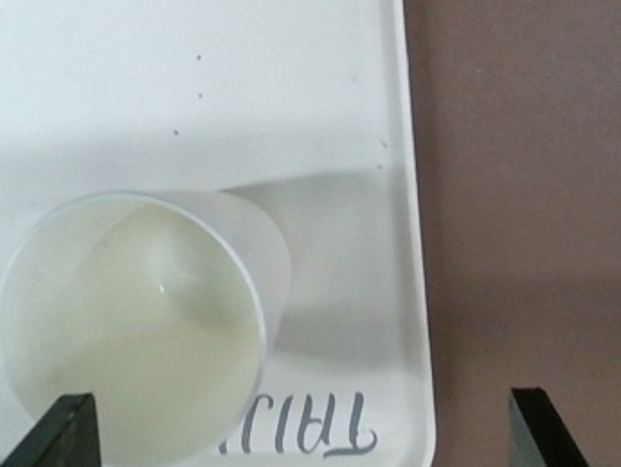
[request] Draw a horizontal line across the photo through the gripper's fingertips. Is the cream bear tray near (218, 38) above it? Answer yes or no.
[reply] Yes.
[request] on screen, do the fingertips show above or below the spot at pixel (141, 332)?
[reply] Below.
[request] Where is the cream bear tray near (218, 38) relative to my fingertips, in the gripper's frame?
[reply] 3.7 cm left, then 8.9 cm up, then 10.9 cm forward.
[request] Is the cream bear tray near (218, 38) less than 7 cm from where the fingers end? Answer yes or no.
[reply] No.
